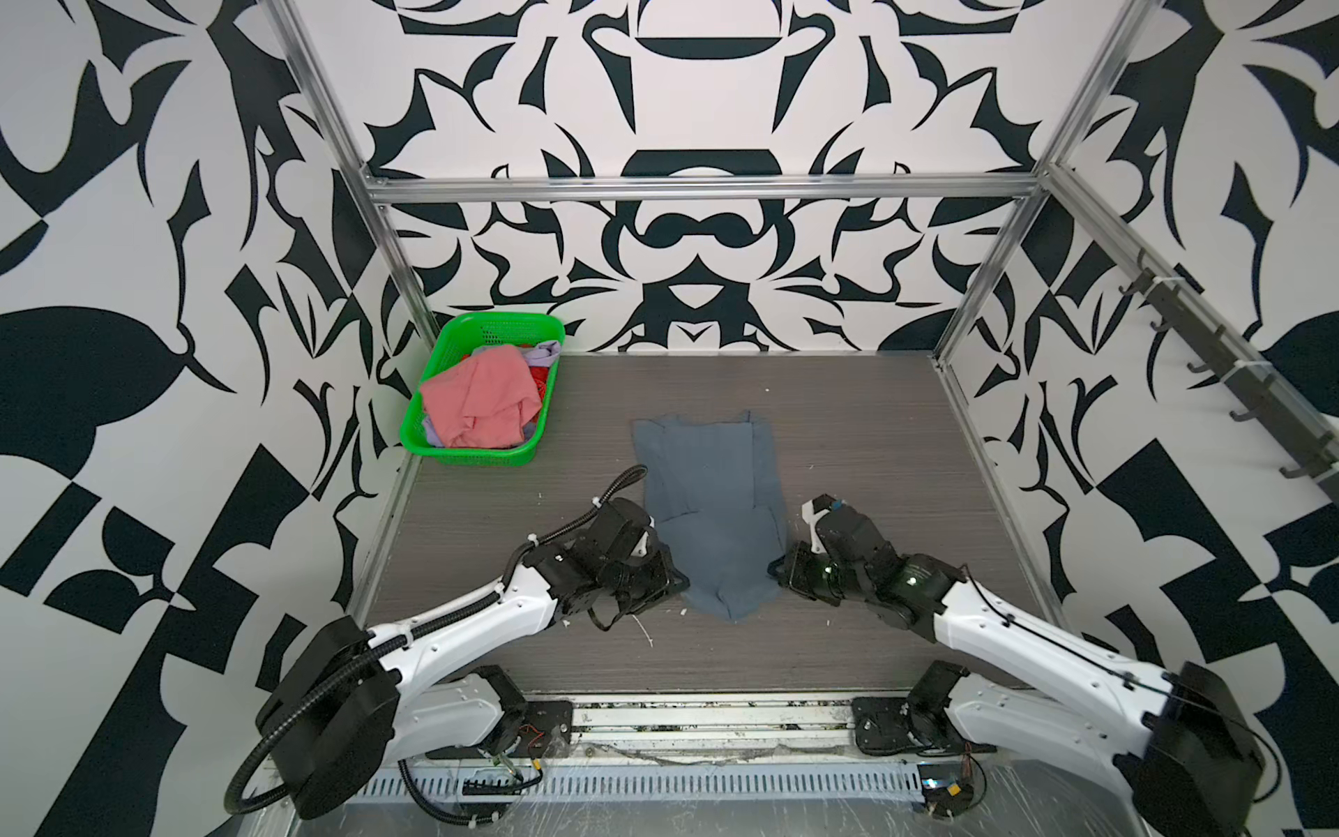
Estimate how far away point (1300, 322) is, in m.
0.567
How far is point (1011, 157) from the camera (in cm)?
93.7
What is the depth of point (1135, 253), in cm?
68.9
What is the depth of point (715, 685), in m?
0.796
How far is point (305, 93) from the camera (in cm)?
81.5
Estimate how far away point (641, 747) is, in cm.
74.3
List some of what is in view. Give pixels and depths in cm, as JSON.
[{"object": "small electronics board with wires", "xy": [944, 789], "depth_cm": 71.9}, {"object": "aluminium frame back crossbar", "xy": [883, 181], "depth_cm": 97.9}, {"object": "aluminium frame corner post", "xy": [1140, 14], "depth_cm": 74.3}, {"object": "aluminium frame left post", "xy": [296, 39], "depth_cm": 76.5}]
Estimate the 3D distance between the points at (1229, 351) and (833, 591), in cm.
53.7
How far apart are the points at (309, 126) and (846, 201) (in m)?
0.916
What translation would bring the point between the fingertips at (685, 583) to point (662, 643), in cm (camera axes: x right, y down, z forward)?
-3.5, 10.5, 2.9
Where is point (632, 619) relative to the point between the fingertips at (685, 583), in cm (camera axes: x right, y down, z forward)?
-8.5, 7.5, 4.8
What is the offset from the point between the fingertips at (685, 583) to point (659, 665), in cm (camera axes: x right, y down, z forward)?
-3.9, 12.8, 0.4
